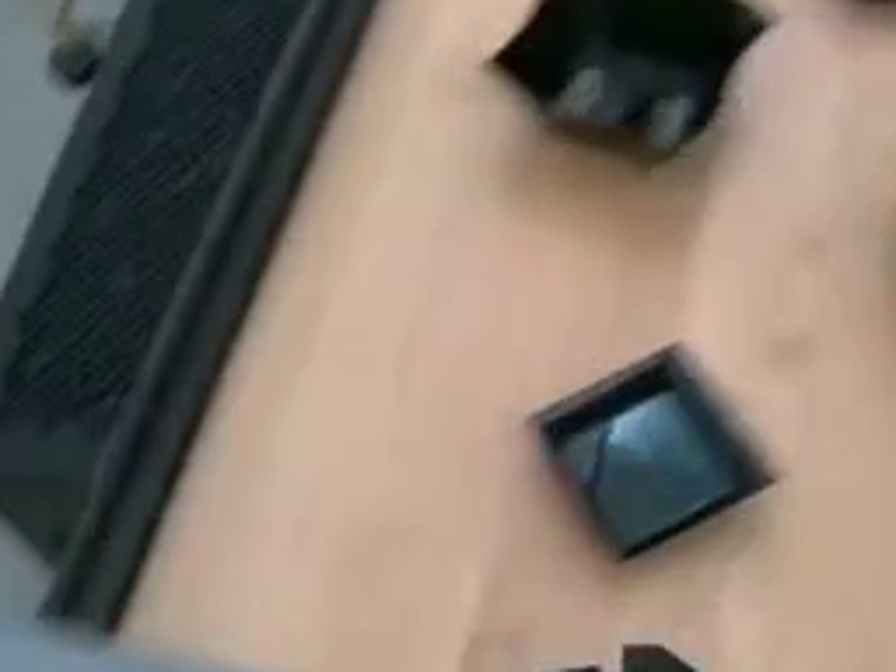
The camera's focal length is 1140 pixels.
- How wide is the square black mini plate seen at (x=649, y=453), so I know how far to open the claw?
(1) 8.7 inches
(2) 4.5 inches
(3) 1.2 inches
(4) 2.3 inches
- (4)
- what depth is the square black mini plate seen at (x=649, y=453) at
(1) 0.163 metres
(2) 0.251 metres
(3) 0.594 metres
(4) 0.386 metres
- (4)
